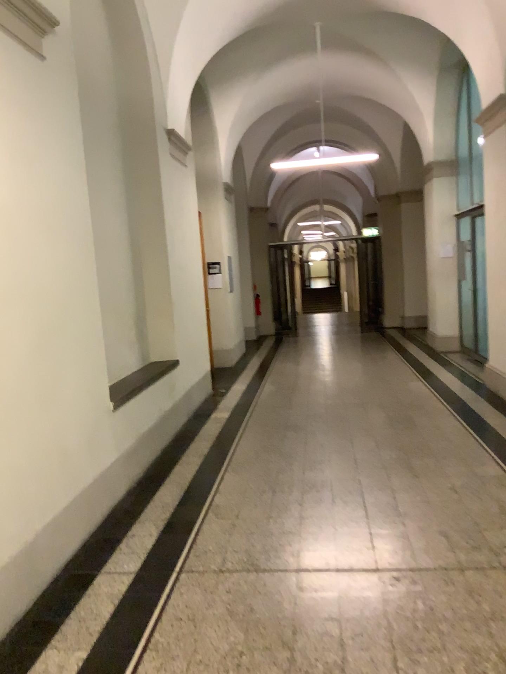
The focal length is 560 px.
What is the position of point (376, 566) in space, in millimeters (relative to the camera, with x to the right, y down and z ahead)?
(628, 1190, 2812)

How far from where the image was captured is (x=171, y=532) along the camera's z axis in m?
3.38

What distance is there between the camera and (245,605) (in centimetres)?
257

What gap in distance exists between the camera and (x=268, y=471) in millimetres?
4254

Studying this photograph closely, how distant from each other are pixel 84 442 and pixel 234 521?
1043 mm

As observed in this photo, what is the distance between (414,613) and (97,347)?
243 cm

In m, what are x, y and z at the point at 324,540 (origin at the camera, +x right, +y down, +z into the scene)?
(0.40, 1.18, 3.13)

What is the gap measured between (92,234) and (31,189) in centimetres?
147

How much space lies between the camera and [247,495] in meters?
3.84

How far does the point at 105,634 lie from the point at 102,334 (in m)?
2.44

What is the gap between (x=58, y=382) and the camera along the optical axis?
3102 millimetres

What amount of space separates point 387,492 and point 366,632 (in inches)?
57.3

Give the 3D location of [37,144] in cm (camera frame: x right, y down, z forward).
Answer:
(-114, -98, 297)

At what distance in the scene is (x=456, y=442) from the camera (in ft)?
15.1

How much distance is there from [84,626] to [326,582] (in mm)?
1132

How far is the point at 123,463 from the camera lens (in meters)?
4.05

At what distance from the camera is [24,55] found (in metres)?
2.90

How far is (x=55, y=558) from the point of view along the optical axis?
2951 mm
